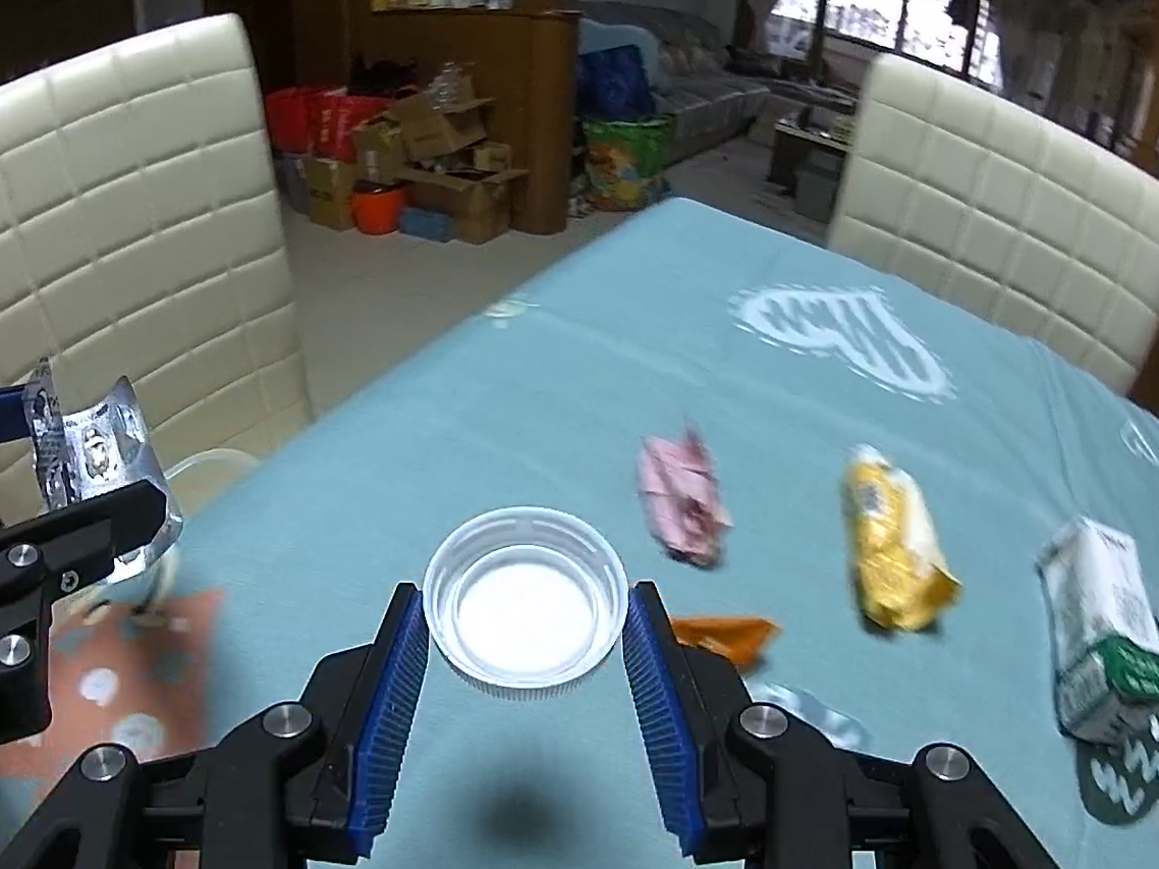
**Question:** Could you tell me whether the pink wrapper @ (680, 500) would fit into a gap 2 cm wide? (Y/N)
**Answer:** N

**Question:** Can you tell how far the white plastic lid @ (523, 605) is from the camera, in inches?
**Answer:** ~5.0 in

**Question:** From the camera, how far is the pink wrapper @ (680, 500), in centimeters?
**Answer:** ~24.6 cm

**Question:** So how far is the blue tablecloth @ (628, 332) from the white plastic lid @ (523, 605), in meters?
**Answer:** ~0.267 m

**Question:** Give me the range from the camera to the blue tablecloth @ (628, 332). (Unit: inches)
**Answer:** ~14.3 in

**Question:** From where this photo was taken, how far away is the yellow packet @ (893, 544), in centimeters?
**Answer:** ~22.5 cm

